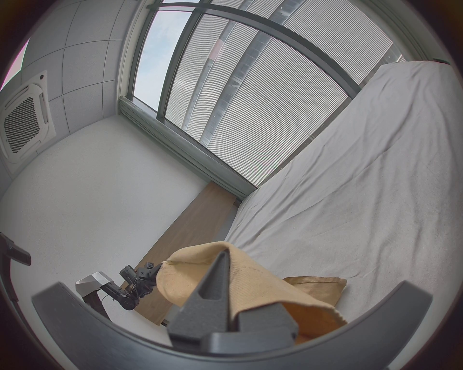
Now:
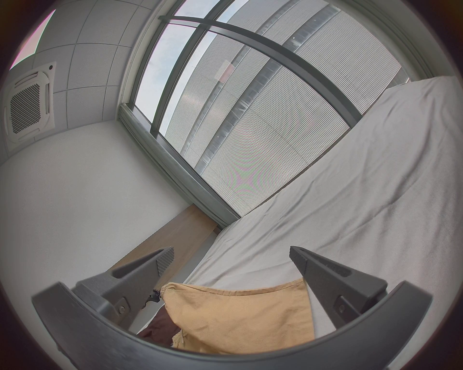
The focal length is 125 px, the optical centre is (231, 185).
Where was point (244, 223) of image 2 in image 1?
[265, 190]
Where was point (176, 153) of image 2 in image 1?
[187, 135]
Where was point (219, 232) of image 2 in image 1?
[239, 204]
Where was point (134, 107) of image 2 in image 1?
[134, 98]
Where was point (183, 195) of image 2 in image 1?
[200, 175]
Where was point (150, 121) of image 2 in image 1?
[155, 109]
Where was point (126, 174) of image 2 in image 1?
[142, 163]
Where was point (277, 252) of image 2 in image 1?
[308, 198]
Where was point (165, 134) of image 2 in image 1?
[172, 119]
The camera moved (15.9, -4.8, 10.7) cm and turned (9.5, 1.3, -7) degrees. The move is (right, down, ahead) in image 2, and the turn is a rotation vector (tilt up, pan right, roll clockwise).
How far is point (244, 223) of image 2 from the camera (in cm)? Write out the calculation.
Match in image 1: (265, 190)
Lens distortion: small
With the camera's turn undone = (265, 190) rotated by (-9.5, -1.3, 7) degrees = (261, 215)
Shift in x = 261 − 244 = 17 px
Pixels from centre = 261 − 231 = 30 px
Depth = (focal length × move right − pixels from centre × move ahead) ÷ shift = (125 × 15.9 − 30 × 10.7) ÷ 17 = (1987.5 − 321) ÷ 17 = 1666.5 ÷ 17 = 98.0 cm
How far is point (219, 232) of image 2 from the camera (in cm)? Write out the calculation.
Match in image 1: (239, 204)
Lens distortion: small
With the camera's turn undone = (239, 204) rotated by (-9.5, -1.3, 7) degrees = (233, 227)
Shift in x = 233 − 219 = 14 px
Pixels from centre = 233 − 231 = 2 px
Depth = (focal length × move right − pixels from centre × move ahead) ÷ shift = (125 × 15.9 − 2 × 10.7) ÷ 14 = (1987.5 − 21.4) ÷ 14 = 1966.1 ÷ 14 = 140.4 cm
